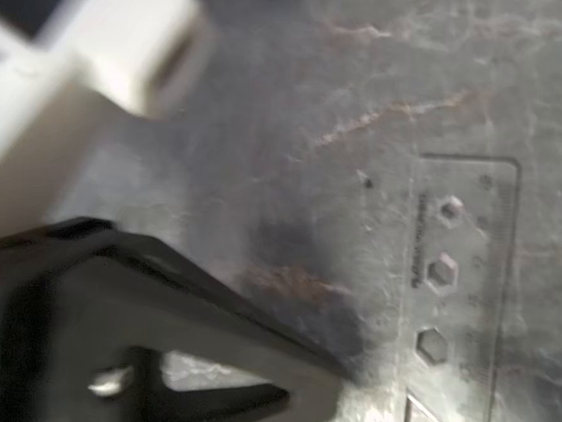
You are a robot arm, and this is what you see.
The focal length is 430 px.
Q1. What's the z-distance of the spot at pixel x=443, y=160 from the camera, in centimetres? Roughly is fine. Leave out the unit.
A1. 12

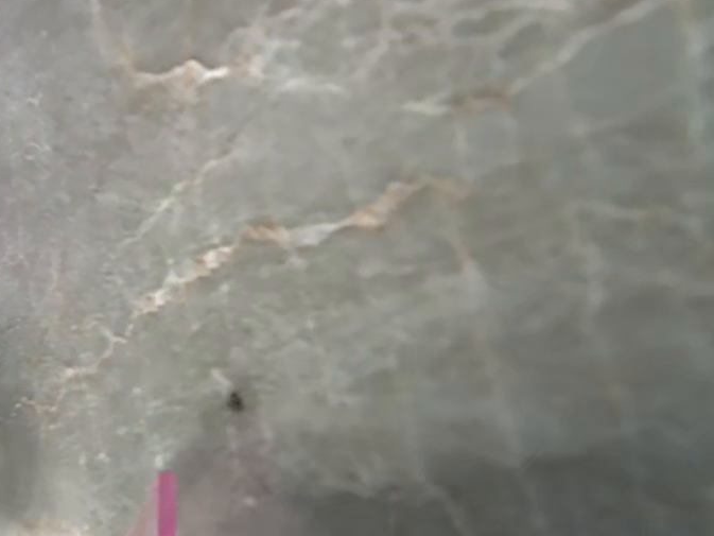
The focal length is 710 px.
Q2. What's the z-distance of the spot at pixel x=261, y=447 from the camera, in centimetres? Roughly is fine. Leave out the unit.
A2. 10

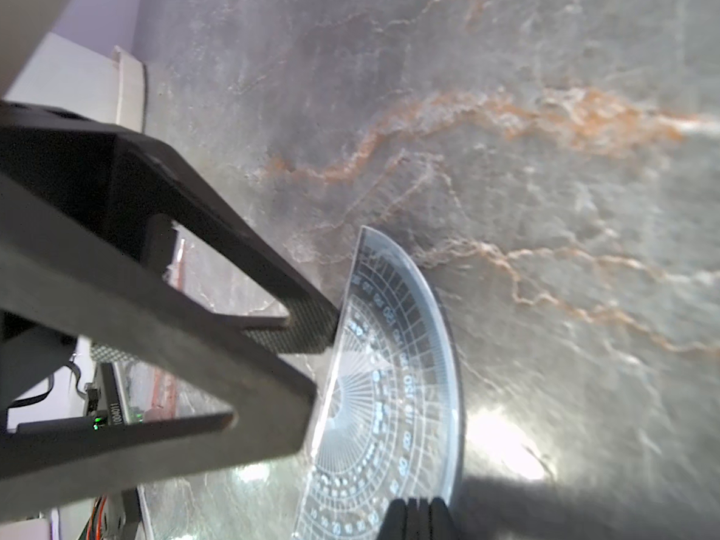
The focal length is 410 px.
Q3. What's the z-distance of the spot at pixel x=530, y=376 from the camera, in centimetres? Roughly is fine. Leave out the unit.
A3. 8

